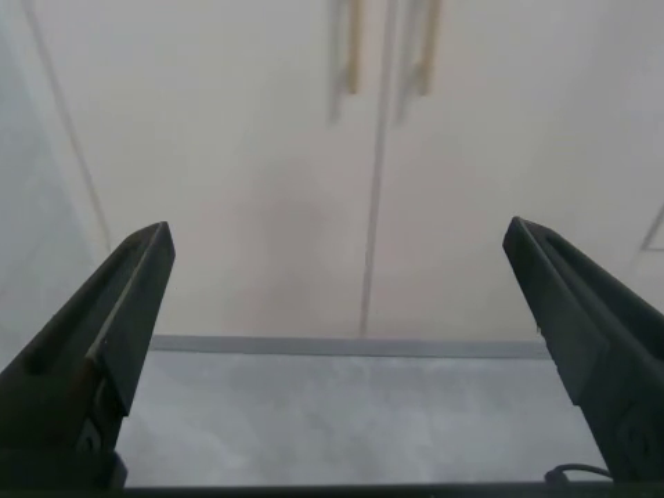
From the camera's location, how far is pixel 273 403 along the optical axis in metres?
0.80

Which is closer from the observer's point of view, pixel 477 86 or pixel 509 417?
pixel 477 86

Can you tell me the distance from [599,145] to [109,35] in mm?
601

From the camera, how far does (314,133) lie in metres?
0.56

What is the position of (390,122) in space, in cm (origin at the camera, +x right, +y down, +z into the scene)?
(7.0, -15.4, 56.0)

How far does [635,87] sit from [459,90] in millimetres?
203

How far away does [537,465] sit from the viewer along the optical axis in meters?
0.73

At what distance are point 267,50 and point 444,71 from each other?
0.20 m

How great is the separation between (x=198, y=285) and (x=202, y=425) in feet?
0.82

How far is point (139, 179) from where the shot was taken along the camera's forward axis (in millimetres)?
597

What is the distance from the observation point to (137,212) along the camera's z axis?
62.7cm

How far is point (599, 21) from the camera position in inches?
19.54

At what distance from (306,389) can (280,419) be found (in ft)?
0.25

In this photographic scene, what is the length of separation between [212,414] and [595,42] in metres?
0.77

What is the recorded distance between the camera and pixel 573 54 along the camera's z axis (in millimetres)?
517

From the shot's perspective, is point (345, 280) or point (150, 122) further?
point (345, 280)

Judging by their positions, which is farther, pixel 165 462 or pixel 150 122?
pixel 165 462

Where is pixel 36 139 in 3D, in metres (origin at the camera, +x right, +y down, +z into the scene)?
(-0.368, -0.137, 0.540)

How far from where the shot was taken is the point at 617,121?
565 mm

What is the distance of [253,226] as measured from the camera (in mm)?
647

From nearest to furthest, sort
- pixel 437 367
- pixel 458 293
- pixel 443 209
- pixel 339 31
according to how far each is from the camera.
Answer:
pixel 339 31
pixel 443 209
pixel 458 293
pixel 437 367

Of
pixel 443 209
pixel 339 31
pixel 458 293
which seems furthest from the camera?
pixel 458 293

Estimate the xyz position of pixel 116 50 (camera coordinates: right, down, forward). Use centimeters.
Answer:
(-24.5, -22.5, 50.0)
